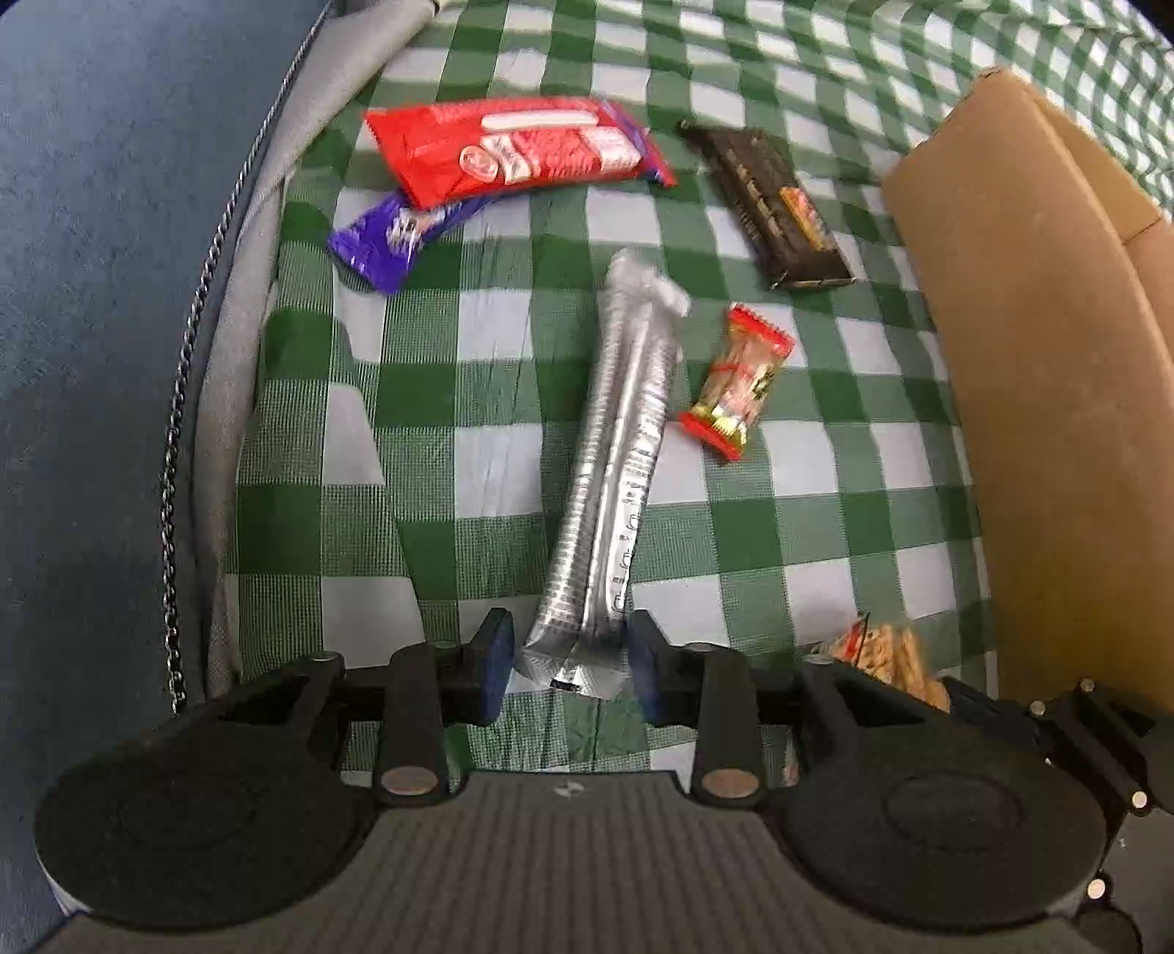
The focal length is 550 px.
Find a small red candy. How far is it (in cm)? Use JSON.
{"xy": [738, 386], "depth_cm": 20.1}
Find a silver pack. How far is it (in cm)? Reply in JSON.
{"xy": [617, 470], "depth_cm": 16.1}
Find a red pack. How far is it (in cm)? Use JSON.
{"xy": [514, 151], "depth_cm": 18.7}
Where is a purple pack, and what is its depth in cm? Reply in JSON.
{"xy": [389, 239], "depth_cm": 18.2}
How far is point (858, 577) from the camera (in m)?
0.203
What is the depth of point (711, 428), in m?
0.196
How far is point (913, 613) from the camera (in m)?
0.204
